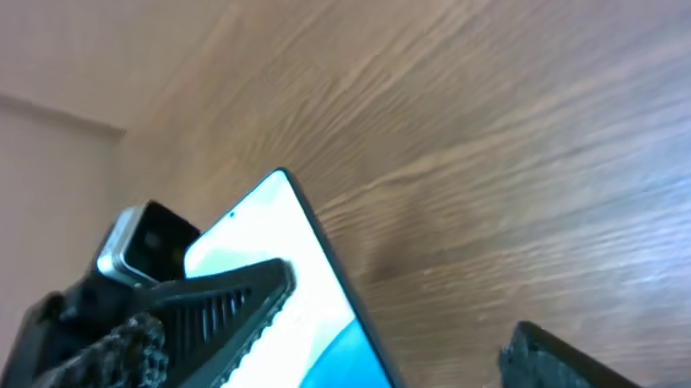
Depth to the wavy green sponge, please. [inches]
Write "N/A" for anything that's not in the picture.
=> N/A
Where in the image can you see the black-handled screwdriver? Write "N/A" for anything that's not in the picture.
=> N/A
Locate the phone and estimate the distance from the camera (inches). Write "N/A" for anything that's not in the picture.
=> (320, 320), 5.3 inches
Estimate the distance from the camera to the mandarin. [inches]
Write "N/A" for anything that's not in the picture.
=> N/A
